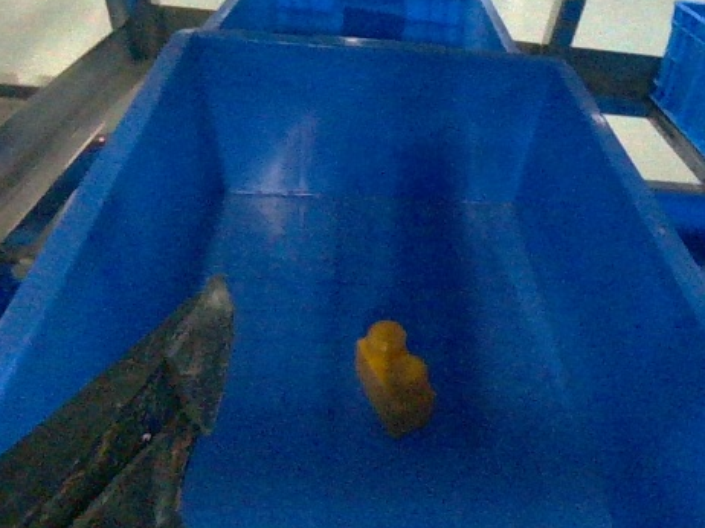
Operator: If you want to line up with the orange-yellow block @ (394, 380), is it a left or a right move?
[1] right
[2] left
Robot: 2
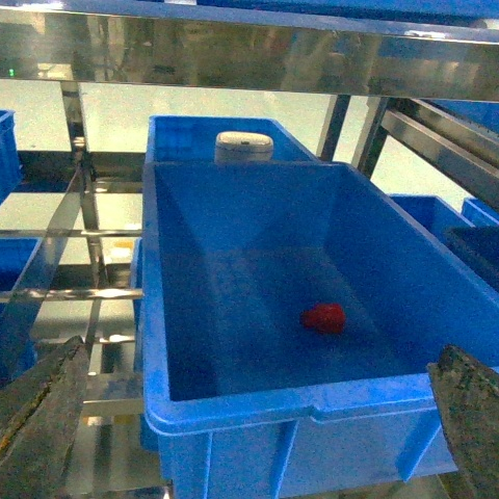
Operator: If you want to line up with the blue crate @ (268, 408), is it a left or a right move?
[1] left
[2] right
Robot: 2
